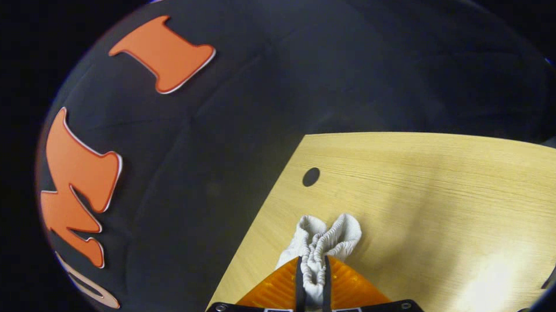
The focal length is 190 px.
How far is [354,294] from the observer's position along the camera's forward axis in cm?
6.4

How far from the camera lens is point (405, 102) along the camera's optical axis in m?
0.49

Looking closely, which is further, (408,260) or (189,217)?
(189,217)

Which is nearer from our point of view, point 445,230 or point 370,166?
point 445,230

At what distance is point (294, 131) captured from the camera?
581 millimetres

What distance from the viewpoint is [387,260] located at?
0.19 m

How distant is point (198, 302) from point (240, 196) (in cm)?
52.8

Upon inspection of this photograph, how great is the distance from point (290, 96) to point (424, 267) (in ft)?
1.89

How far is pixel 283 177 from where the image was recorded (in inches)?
22.23

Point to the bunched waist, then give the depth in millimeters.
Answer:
[325,239], 146 millimeters

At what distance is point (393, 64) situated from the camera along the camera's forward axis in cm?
44.3

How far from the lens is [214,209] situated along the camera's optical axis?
48.4 cm

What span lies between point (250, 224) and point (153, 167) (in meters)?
0.35

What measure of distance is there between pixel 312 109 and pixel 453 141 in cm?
45.7

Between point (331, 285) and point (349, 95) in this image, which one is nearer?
point (331, 285)

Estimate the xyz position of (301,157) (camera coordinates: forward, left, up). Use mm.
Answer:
(571, -71, -5)

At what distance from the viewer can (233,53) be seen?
0.46 meters

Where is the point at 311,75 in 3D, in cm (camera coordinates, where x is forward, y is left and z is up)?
(58.1, -10.2, 31.7)
